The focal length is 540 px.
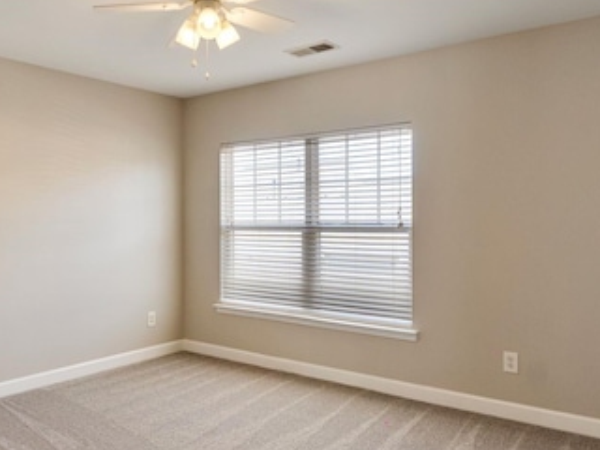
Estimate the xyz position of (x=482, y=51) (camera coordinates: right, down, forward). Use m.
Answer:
(1.12, -1.09, 3.66)

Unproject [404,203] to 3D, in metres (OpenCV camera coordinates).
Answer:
(0.70, -0.15, 4.00)

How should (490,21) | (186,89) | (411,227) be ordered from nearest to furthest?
(490,21)
(411,227)
(186,89)

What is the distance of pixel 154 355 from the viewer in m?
4.73

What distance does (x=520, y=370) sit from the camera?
355 centimetres

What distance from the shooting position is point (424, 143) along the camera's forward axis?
153 inches

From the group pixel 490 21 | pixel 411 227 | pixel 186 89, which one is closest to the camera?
pixel 490 21

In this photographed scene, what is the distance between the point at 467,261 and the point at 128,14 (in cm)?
259

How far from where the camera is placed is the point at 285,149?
14.9ft

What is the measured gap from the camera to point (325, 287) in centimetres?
435

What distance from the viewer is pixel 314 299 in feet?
14.5

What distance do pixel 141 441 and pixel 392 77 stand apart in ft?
9.60

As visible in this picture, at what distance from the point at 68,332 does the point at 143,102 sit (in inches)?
81.9

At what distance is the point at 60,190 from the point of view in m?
3.97

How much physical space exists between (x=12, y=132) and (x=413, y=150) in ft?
9.31

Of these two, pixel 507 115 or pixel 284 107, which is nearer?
pixel 507 115

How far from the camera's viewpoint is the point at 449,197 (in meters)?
3.80

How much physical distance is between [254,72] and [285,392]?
7.99 ft

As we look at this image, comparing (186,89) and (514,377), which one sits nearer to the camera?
(514,377)

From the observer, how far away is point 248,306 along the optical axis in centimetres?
468

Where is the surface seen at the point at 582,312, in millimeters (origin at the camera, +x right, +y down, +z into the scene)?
(1580, 504, 3374)

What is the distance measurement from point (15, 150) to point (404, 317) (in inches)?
119

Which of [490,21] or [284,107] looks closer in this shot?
[490,21]
